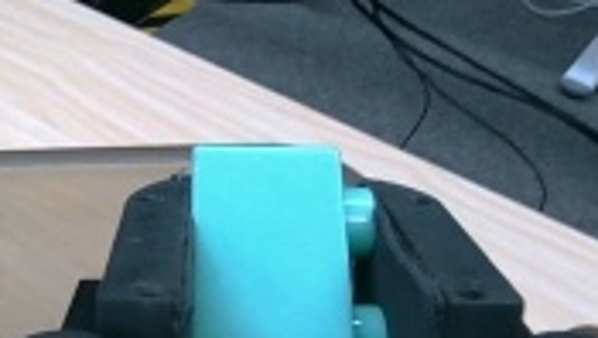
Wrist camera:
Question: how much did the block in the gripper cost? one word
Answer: Unknown

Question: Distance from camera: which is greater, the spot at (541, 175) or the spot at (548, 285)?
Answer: The spot at (541, 175)

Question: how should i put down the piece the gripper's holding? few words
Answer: Lower it gently, then open the jaws

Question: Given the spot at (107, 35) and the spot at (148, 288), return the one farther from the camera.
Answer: The spot at (107, 35)

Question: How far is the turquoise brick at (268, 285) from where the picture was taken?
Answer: 9.2 centimeters

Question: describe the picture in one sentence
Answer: A black gripper holds a turquoise toy brick with round studs over a light wood-grain surface, with dark cables on a grey floor behind.

